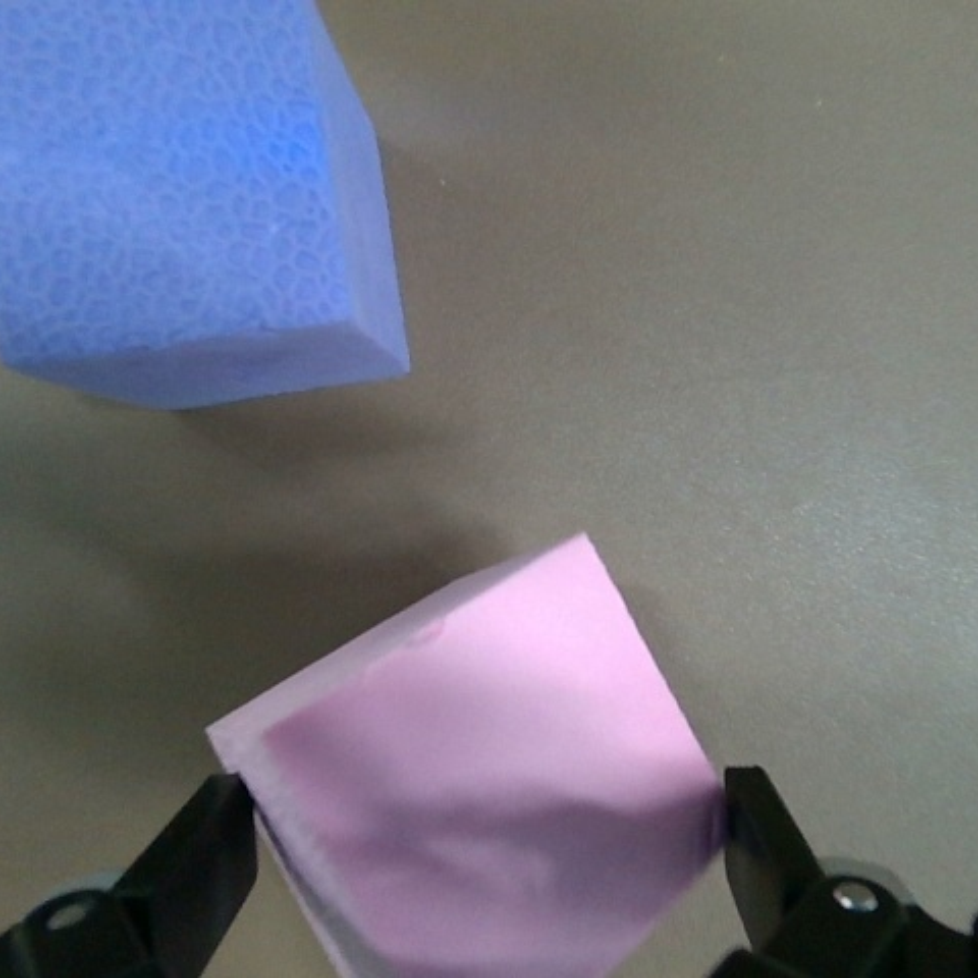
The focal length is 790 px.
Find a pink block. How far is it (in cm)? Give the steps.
Pixel: (487, 789)
Endpoints: (302, 903), (674, 699)
Size in the image = sqrt((674 - 302)^2 + (903 - 699)^2) = 424 px
Physical size: about 7.0 cm
Depth = focal length * physical size / size in the image = 790 * 7.0 / 424 = 13.0 cm
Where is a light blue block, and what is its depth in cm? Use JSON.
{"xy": [184, 225], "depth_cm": 12.3}
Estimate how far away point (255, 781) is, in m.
0.12
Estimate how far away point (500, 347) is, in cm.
18.5
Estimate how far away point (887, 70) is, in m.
0.19
